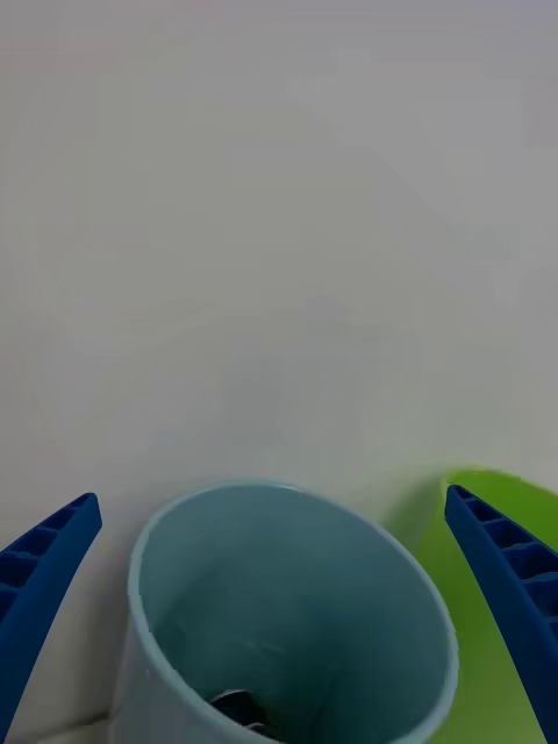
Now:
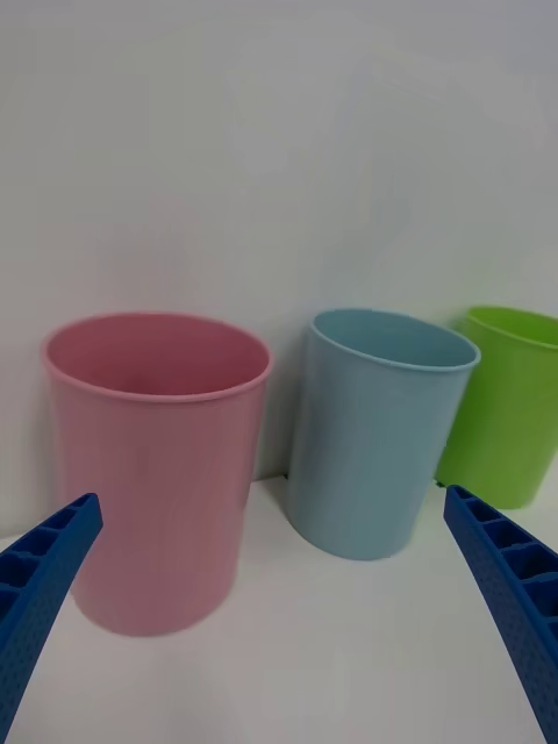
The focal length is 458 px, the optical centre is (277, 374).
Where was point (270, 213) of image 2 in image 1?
[82, 322]
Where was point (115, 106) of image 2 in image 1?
out of view
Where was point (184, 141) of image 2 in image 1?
out of view
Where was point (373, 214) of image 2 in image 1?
[298, 334]
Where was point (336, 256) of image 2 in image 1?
[224, 398]
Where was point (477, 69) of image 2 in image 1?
[498, 119]
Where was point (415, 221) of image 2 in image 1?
[373, 348]
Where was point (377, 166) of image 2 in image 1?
[309, 257]
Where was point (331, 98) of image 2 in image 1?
[222, 123]
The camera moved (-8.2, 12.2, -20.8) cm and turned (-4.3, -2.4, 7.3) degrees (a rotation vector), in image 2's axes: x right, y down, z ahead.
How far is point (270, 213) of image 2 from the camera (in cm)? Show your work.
In image 1: (82, 322)
Lens distortion: small
Without the rotation = (82, 322) rotated by (4.3, 2.4, -7.3) degrees = (95, 312)
Shift in x = 95 − 270 = -175 px
Pixels from centre = 95 − 277 = -182 px
Depth = (focal length × move right − pixels from centre × move ahead) / shift = (458 × (-8.2) − (-182) × (-20.8)) / (-175) = (-3755.6 − 3785.6) / (-175) = -7541.2 / (-175) = 43.1 cm
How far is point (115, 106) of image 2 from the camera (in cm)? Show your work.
In image 1: out of view, so can't triangulate
Depth by eye ≈ 34.1 cm
